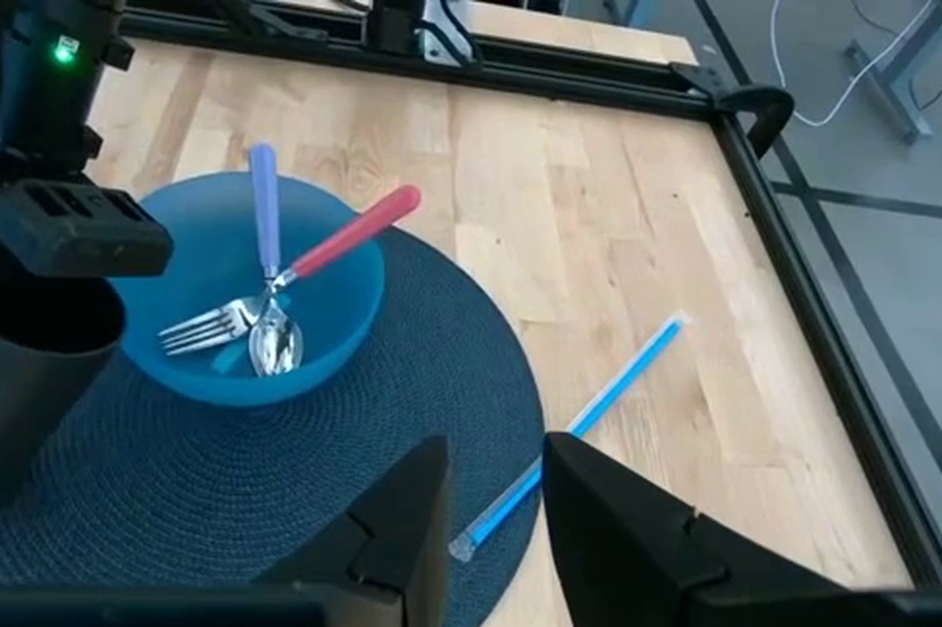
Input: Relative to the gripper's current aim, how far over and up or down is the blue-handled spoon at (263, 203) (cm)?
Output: Shift it 12.4 cm left and 0.2 cm up.
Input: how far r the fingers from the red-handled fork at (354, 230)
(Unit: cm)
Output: About 31.8 cm from the red-handled fork at (354, 230).
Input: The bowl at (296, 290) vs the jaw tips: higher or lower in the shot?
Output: In the shot, the bowl at (296, 290) appears higher than the jaw tips.
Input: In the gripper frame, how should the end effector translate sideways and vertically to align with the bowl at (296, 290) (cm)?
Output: You'd move 10.7 cm left and 5.9 cm down.
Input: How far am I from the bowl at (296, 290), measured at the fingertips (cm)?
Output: Around 35.4 cm to the bowl at (296, 290).
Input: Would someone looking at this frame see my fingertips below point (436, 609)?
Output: No.
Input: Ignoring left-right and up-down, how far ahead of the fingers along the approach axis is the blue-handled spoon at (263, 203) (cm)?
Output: Roughly 32.7 cm.
